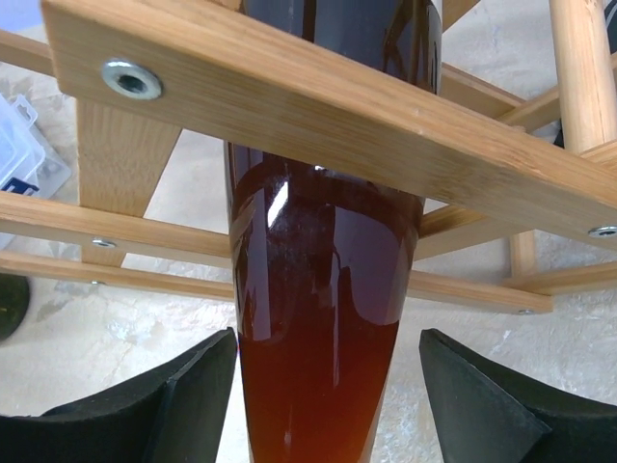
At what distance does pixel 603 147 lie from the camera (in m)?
0.093

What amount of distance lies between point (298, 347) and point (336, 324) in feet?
0.038

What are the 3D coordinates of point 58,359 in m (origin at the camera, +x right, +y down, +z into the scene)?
(-0.197, 0.101, 0.339)

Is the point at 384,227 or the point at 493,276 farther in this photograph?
the point at 493,276

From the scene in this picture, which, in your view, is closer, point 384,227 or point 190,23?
point 190,23

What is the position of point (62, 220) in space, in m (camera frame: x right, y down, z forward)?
(-0.075, -0.003, 0.132)

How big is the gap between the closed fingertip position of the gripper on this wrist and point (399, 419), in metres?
0.129

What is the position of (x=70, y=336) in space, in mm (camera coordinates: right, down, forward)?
(-189, 84, 343)

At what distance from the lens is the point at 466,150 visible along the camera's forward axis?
6.7 cm

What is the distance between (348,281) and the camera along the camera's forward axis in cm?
10.4

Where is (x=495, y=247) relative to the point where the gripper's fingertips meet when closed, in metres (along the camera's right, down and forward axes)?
(0.109, -0.028, 0.108)

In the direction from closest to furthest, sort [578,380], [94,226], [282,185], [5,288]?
1. [282,185]
2. [94,226]
3. [578,380]
4. [5,288]

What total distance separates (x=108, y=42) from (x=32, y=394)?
374 mm

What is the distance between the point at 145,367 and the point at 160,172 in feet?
0.810

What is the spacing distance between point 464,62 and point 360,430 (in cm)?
27.5

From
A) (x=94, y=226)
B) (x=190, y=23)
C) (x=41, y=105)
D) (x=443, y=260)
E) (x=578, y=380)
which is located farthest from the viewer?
(x=41, y=105)

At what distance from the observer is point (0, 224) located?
130 mm

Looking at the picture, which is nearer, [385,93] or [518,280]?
[385,93]

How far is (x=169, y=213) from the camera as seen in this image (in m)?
0.349

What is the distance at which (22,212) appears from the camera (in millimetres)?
128

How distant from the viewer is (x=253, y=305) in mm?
110

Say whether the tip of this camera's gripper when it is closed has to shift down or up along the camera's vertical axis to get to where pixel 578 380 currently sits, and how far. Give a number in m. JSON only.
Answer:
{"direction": "down", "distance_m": 0.043}

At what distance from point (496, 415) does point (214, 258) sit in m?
0.107

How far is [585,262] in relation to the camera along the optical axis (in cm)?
23.3

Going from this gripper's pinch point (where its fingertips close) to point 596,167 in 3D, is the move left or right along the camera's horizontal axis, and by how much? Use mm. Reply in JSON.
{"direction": "right", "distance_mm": 52}

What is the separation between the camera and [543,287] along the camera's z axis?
20.7cm

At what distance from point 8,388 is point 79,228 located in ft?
0.985
